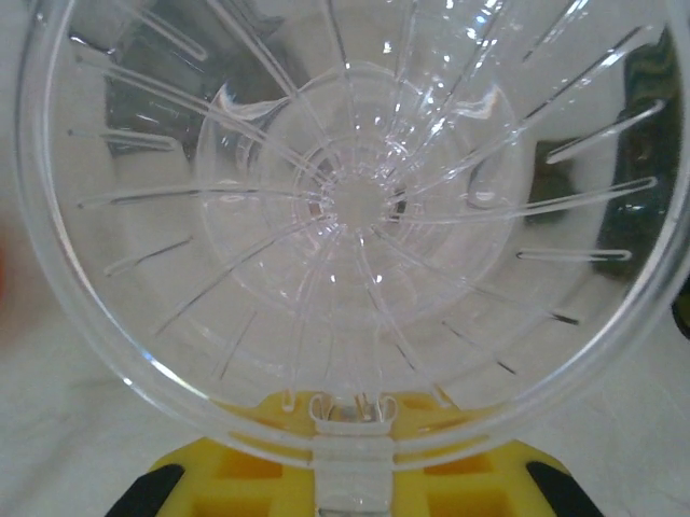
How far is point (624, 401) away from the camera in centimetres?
19.9

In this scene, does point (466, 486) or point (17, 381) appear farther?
point (17, 381)

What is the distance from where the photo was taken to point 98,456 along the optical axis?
0.767ft

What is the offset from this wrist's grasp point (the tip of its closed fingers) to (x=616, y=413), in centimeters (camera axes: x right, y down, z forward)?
(12.9, 3.7, 10.6)

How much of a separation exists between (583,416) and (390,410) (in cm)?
16.5

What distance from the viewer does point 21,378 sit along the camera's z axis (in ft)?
0.815

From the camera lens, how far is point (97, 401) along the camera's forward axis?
0.239 m

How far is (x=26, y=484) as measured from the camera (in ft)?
0.779

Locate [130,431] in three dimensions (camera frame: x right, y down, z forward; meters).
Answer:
(-0.116, 0.095, 0.233)

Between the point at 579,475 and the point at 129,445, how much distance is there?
9.10 inches

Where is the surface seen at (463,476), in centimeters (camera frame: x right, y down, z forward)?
(1.9, 3.3, 6.4)

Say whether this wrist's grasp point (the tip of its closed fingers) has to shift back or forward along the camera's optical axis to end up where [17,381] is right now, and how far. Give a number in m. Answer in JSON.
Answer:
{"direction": "forward", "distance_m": 0.156}

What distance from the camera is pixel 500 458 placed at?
0.212 ft

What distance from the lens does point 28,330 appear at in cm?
25.3

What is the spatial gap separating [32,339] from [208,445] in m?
0.245

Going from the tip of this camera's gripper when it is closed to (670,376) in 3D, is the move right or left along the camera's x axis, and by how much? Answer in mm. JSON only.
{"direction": "right", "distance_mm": 154}

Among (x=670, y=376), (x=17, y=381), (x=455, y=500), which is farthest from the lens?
(x=17, y=381)

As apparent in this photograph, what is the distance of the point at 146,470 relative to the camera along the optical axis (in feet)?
0.749

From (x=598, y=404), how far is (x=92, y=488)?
26.8 cm

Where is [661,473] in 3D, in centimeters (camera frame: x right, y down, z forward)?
(14.7, 9.7, 19.2)

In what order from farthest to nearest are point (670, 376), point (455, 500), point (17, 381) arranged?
point (17, 381) > point (670, 376) > point (455, 500)

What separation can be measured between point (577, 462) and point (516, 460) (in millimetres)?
171

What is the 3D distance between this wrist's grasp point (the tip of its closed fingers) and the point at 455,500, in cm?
3.8

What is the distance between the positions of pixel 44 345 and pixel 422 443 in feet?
0.856

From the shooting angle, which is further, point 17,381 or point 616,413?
point 17,381

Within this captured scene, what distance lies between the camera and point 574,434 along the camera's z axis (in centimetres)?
20.0
